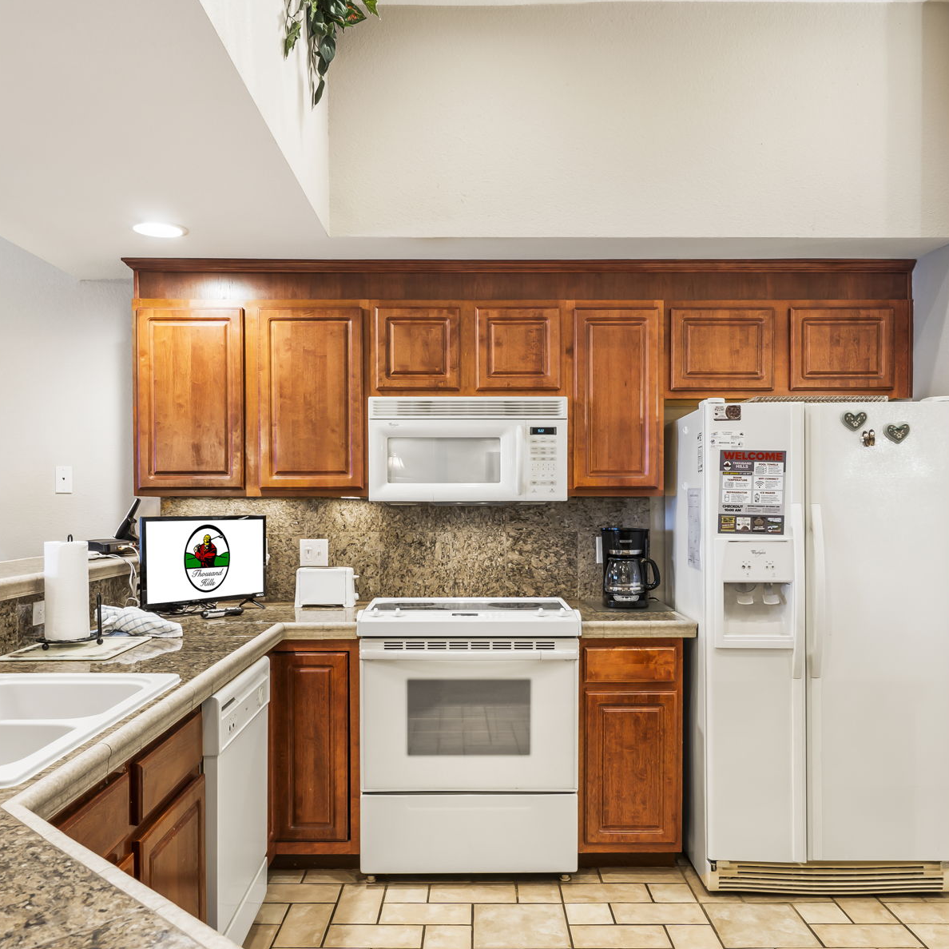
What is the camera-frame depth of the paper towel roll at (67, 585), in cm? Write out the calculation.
Edges: (67, 541), (67, 641)
Physical size across the view ≈ 26.5 cm
Size in the image = 641 - 541 = 100 px
Focal length ≈ 790 px
Distance = focal length * physical size / size in the image = 790 * 26.5 / 100 = 209.3 cm
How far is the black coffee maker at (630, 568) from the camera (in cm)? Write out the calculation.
Edges: (630, 527), (630, 609)
Physical size across the view ≈ 31.3 cm
Size in the image = 609 - 527 = 82 px
Distance = focal length * physical size / size in the image = 790 * 31.3 / 82 = 301.5 cm
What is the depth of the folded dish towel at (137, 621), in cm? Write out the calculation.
Edges: (102, 619), (180, 624)
Physical size across the view ≈ 23.2 cm
Size in the image = sqrt((180 - 102)^2 + (624 - 619)^2) = 78 px
Distance = focal length * physical size / size in the image = 790 * 23.2 / 78 = 235.0 cm
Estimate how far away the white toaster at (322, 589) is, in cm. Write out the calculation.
Edges: (295, 587), (354, 587)
Physical size across the view ≈ 21.5 cm
Size in the image = 354 - 295 = 59 px
Distance = focal length * physical size / size in the image = 790 * 21.5 / 59 = 287.9 cm
